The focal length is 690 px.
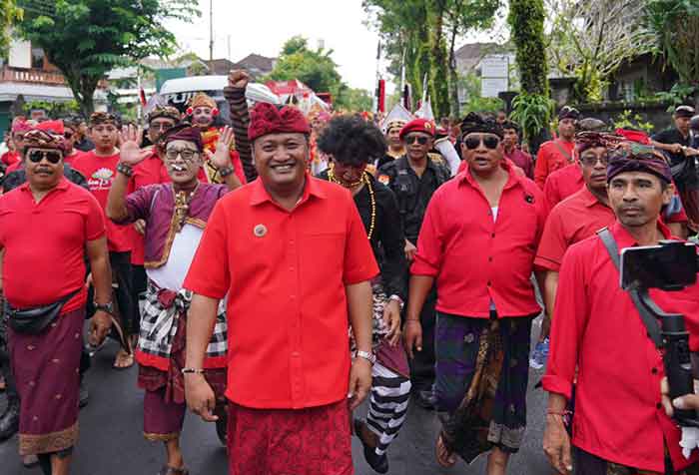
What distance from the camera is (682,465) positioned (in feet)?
8.40

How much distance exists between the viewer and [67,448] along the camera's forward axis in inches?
154

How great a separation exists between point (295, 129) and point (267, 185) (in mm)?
259

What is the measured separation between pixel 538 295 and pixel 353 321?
5.46 m

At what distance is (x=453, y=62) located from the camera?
30297 millimetres

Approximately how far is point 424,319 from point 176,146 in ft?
8.67

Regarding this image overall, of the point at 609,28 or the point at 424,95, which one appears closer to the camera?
the point at 424,95

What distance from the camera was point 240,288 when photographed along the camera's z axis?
2805 mm

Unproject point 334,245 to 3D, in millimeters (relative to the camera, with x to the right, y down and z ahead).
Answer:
(-65, 35, 2867)

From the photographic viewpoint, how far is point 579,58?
874 inches

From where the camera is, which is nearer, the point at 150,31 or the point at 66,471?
the point at 66,471

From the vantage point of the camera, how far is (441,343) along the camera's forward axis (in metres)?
3.98

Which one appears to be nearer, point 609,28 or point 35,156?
point 35,156

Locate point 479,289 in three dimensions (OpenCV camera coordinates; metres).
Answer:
(0.72, 0.29, 3.79)

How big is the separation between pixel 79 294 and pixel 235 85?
1594mm

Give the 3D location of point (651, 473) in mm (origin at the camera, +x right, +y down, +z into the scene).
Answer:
(1131, 884, 2572)

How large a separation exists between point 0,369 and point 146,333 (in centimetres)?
221

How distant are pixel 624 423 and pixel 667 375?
36cm

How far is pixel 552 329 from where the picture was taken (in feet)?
9.12

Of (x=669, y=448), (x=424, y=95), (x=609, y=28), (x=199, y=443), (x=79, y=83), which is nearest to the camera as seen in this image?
(x=669, y=448)

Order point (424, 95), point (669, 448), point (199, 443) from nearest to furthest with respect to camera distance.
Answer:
point (669, 448) < point (199, 443) < point (424, 95)

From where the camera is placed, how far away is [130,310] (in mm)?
6406

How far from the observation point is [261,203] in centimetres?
281
